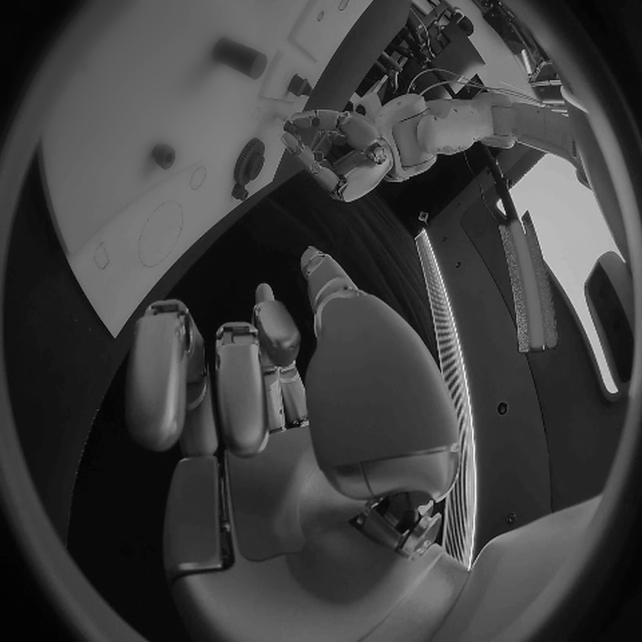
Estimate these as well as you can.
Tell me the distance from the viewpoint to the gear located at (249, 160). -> Depth: 20.7 cm.
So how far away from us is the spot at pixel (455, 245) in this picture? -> About 201.1 cm.
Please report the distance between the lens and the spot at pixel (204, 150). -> Estimated at 13.2 cm.
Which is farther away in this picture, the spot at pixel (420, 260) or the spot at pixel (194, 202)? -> The spot at pixel (420, 260) lies farther out.
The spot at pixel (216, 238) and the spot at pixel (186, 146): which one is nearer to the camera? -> It's the spot at pixel (186, 146).
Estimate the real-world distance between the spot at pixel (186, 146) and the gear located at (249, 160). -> About 11.7 cm apart.
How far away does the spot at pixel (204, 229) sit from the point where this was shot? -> About 22.6 cm from the camera.
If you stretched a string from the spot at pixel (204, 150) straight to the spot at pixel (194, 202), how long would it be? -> About 5.5 cm, straight-line.
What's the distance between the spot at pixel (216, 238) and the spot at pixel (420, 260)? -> The distance is about 302.7 cm.
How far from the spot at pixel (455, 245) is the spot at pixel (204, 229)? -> They're about 287.4 cm apart.
